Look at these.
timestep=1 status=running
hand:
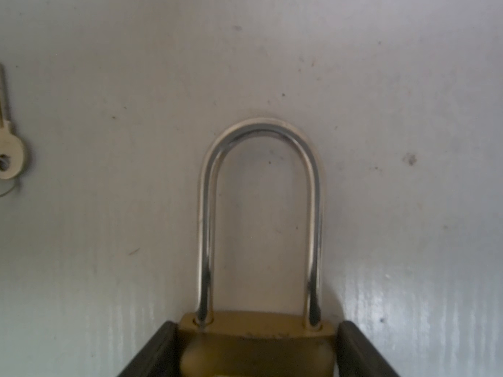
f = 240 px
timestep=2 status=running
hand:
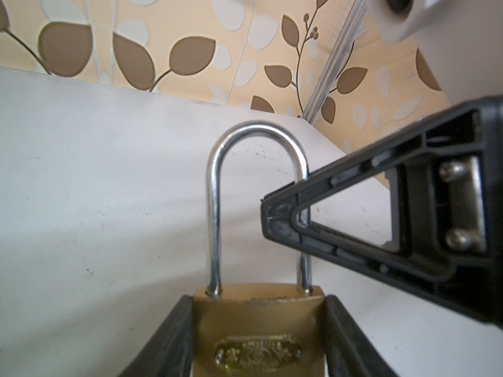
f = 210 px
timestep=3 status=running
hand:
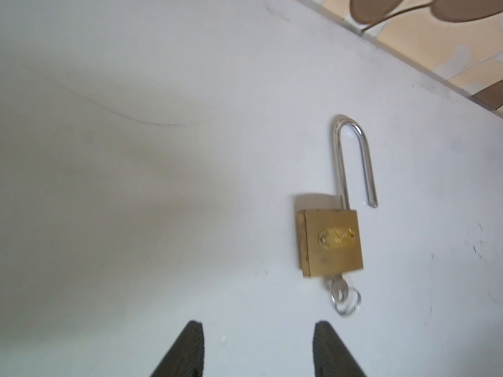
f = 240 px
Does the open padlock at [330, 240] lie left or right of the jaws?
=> right
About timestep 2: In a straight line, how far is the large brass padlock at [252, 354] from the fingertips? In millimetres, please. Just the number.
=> 22
